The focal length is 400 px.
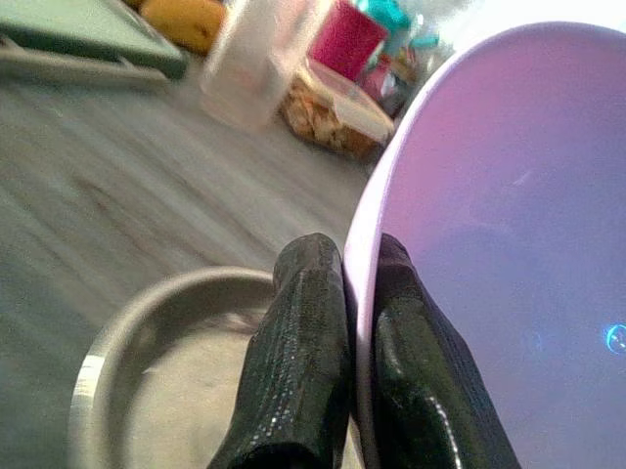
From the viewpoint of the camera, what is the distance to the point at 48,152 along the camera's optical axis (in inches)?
8.75

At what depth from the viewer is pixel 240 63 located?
0.37m

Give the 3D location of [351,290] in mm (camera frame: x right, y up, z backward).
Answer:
(7, -11, -71)

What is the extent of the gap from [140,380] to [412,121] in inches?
4.91

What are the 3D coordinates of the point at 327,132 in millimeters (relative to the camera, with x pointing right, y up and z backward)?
(18, 115, -474)

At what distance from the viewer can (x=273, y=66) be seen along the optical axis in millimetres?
371

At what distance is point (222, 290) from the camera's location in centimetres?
18.6

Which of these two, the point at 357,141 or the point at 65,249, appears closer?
the point at 65,249

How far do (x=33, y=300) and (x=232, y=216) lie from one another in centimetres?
13.8

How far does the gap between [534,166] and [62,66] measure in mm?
304

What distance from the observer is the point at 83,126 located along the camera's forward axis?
0.26 metres

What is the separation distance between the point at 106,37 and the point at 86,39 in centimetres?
2.8

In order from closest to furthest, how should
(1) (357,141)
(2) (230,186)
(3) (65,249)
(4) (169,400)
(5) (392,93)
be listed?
(4) (169,400) < (3) (65,249) < (2) (230,186) < (1) (357,141) < (5) (392,93)

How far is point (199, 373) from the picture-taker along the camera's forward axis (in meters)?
0.15

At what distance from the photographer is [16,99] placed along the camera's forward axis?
24.3cm

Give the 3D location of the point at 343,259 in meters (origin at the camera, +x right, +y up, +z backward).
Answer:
(0.006, -0.006, -0.080)

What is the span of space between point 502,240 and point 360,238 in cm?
8.7

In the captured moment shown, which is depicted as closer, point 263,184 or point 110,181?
point 110,181

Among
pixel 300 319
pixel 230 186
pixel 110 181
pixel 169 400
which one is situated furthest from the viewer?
pixel 230 186

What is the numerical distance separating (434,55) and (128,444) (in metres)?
0.68

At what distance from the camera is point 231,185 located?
309 mm

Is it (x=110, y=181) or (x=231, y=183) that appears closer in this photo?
(x=110, y=181)

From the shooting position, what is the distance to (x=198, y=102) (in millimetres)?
402
